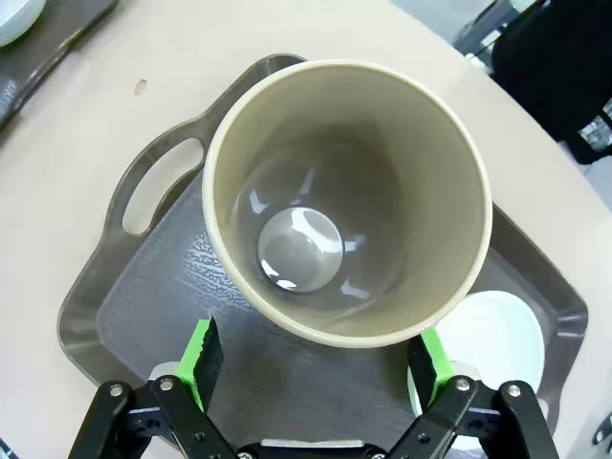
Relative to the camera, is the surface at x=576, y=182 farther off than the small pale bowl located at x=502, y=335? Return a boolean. True
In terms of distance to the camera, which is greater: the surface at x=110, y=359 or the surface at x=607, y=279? The surface at x=607, y=279
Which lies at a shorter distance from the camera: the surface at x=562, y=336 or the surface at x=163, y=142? The surface at x=163, y=142
